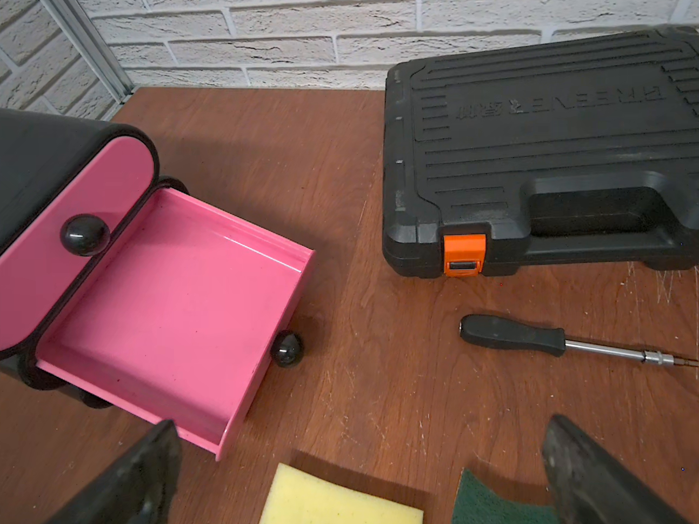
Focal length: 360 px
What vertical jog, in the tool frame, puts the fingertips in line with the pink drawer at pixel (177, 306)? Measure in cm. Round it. It's 12 cm down in the gripper's frame.
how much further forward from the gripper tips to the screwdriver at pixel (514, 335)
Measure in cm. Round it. Close to 18 cm.
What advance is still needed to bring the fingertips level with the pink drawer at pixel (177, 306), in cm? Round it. Looks like 20 cm.
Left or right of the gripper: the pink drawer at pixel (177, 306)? Left!
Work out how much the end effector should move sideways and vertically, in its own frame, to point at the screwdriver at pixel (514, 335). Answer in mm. Move 130 mm right and 129 mm down.
